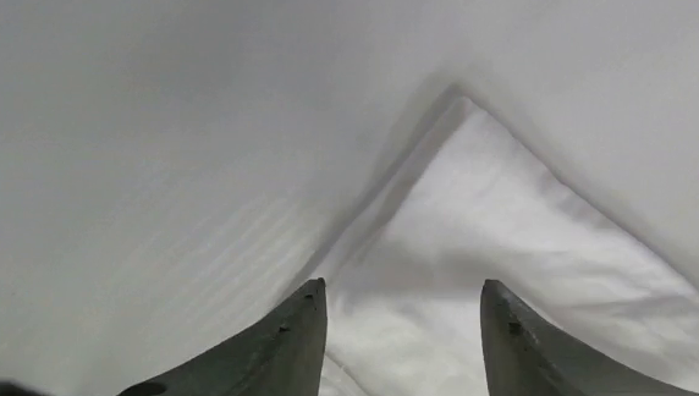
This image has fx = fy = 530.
**Can you tell how far the point at [342, 75] is from the camera in millimetres?**
198

**Tell me the distance between the point at [201, 312] and the point at [275, 197]. In millimetres, please.**
55

**For this image, determine the depth of the point at [275, 197]. In millimetres, please.**
205

**Please tell me the depth of the point at [462, 160] as seen from the camera. In millimetres, please.**
208

**What's the distance from my viewpoint to the point at [201, 312] in millimetres?**
212

**For this image, determine the depth of the point at [190, 148]. In millimetres, please.**
199

**how far away is the point at [81, 388] from the camera in this shot
In millimetres, please.**
214

**the depth at the point at [556, 1] in millimetres?**
199

